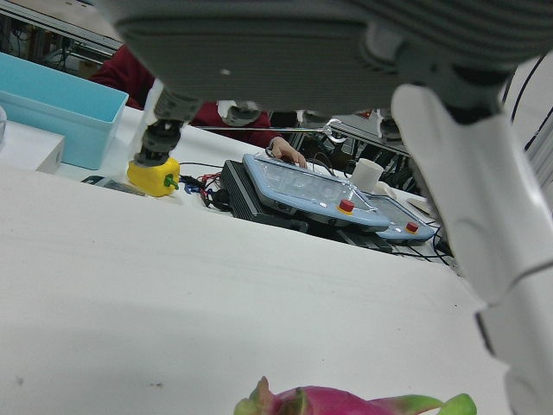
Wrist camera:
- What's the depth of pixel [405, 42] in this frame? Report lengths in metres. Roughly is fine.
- 0.07 metres
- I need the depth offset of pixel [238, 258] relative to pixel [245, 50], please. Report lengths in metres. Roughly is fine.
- 0.45 metres
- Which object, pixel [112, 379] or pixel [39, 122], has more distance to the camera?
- Pixel [39, 122]
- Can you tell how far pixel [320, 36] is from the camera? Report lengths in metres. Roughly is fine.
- 0.08 metres
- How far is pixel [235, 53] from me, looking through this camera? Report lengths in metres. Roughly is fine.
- 0.08 metres
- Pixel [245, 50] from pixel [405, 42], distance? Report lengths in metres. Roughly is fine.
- 0.03 metres
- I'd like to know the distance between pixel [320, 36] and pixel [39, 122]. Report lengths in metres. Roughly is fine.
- 0.74 metres
